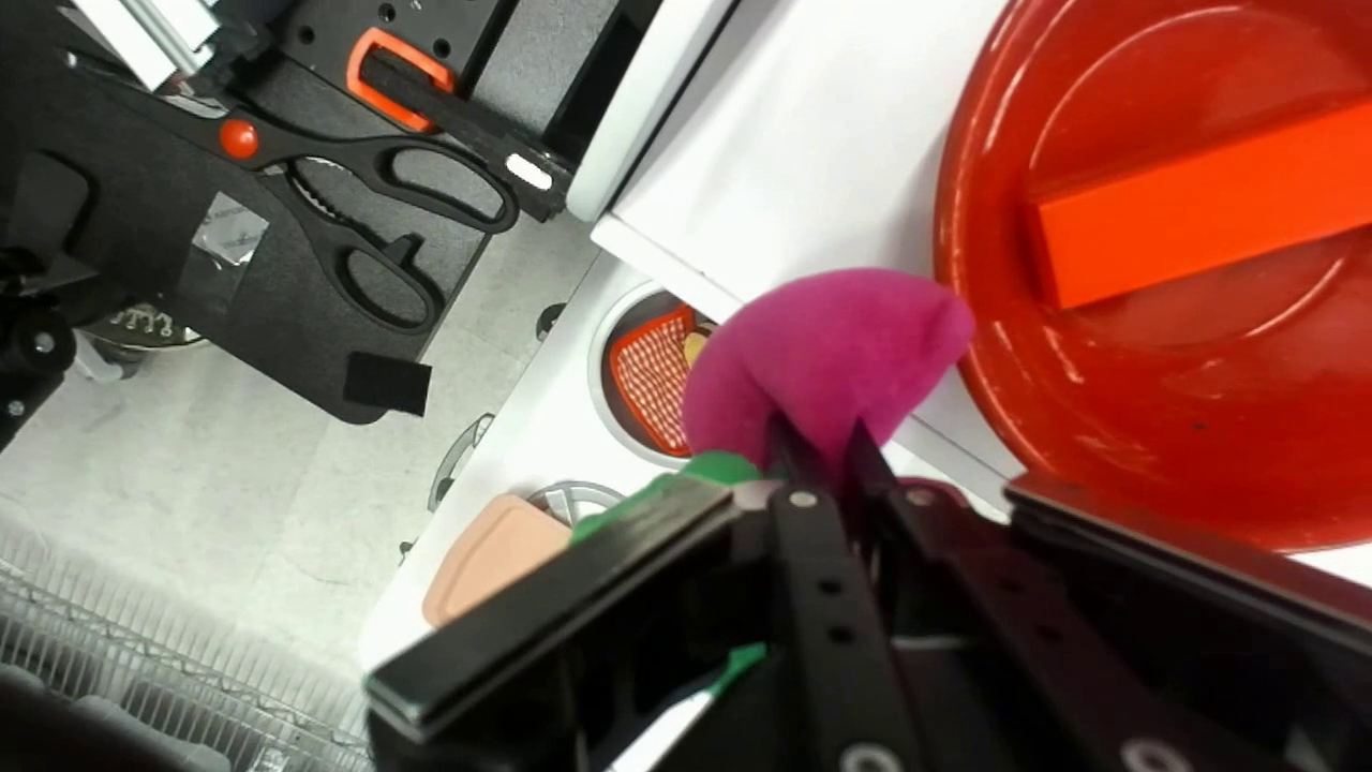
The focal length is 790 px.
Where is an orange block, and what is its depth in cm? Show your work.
Location: (1201, 205)
Edges: (1200, 154), (1232, 261)
Size in the image = √((1232 − 1200)² + (261 − 154)²) = 112 px
Real size ≈ 2.7 cm
Distance from the camera = focal length × real size ÷ size in the image = 790 × 2.7 ÷ 112 = 19.0 cm
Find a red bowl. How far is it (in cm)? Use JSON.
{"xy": [1191, 449], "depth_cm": 20.0}
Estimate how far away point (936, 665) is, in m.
0.092
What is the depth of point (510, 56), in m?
0.331
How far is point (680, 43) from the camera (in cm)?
17.5
